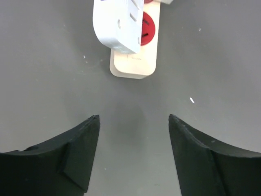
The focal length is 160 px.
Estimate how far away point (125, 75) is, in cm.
18.0
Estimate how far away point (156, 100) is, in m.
0.20
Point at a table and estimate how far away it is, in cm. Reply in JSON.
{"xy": [212, 61], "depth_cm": 20.1}
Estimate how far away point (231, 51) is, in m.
0.20
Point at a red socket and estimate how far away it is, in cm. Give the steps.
Position in the image: (147, 28)
Edge pixels: (147, 44), (149, 15)
Span in pixels = sqrt((149 - 147)**2 + (44 - 15)**2) = 29 px
Physical span ~ 2.7 cm
Distance from the camera = focal length * physical span / span in pixels = 160 * 2.7 / 29 = 14.9 cm
